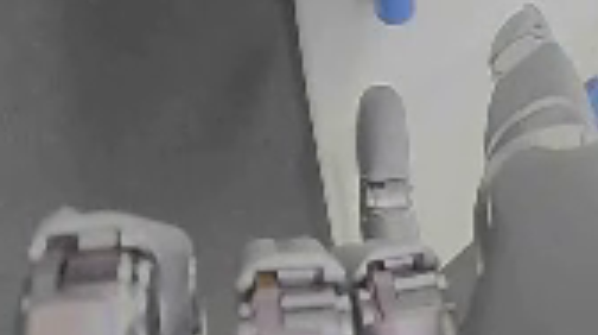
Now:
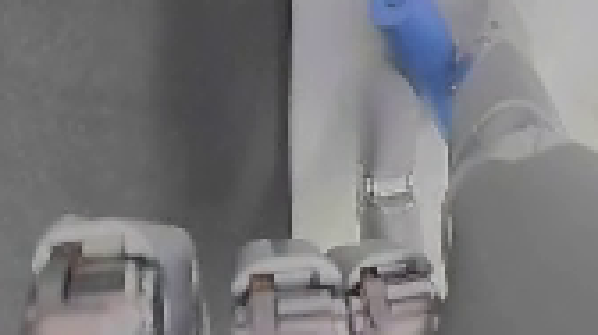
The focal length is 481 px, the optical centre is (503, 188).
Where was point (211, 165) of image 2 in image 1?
[233, 64]
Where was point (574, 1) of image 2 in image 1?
out of view
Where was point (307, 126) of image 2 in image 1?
[308, 4]
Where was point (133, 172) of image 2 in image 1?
[170, 92]
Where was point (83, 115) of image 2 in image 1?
[124, 56]
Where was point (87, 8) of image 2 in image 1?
out of view
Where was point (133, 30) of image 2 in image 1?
out of view
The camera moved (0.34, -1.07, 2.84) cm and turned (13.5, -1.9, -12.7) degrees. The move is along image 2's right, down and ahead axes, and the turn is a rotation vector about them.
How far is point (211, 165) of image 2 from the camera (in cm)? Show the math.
Match in image 1: (233, 64)
Lens distortion: too large to triangulate
Estimated depth: about 11.5 cm
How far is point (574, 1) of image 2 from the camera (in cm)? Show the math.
Match in image 1: out of view, so can't triangulate
Estimated depth: about 14.7 cm
